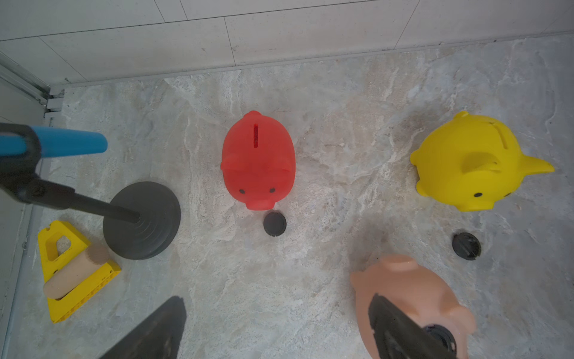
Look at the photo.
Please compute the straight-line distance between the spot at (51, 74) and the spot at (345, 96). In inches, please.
~22 inches.
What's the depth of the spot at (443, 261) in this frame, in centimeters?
~29 centimeters.
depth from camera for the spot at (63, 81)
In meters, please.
~0.39 meters.
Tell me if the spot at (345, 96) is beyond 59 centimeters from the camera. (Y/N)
N.
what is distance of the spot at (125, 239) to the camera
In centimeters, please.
~29 centimeters.
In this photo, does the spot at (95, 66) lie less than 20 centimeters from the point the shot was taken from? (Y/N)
N.
